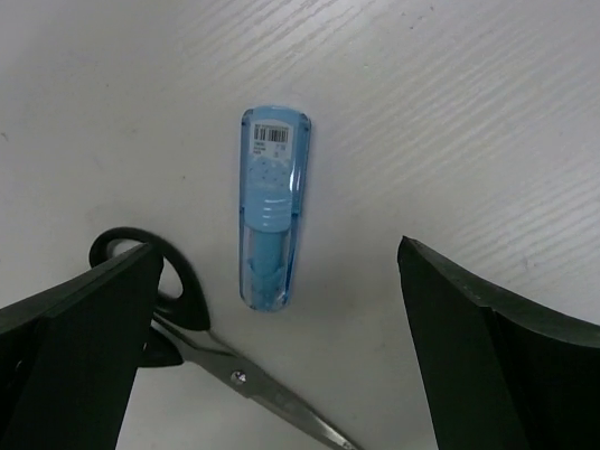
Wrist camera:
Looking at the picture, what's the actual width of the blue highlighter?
0.025 m.
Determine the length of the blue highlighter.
0.084 m.
